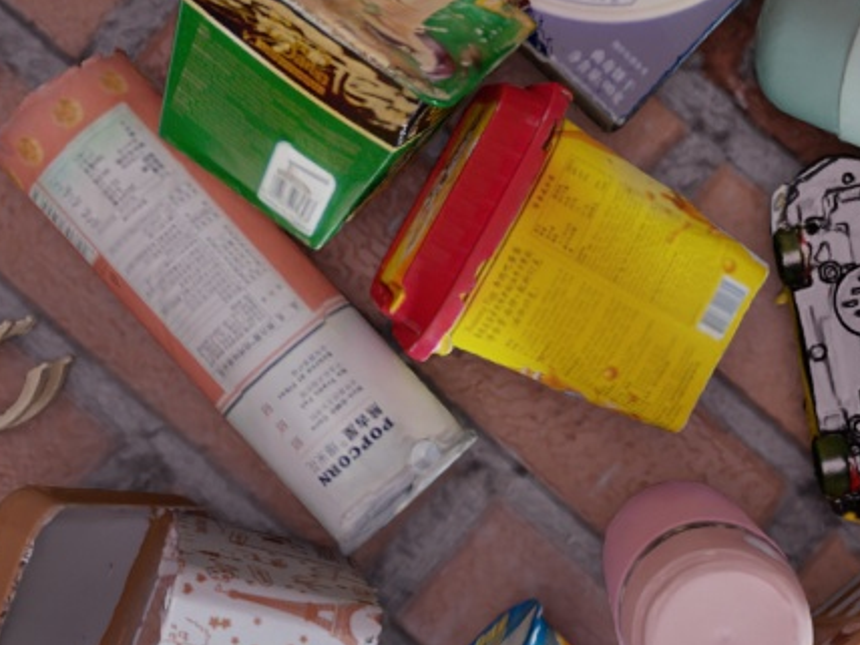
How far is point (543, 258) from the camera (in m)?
0.665
